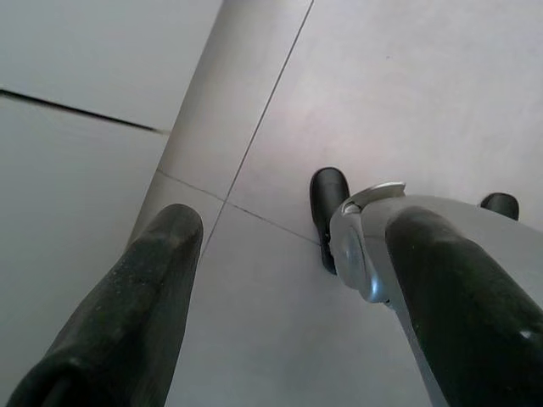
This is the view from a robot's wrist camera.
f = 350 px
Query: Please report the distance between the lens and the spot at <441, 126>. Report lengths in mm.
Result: 591 mm
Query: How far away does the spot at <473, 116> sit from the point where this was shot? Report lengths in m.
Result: 0.586 m
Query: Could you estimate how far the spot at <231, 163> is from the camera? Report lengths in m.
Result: 0.622 m
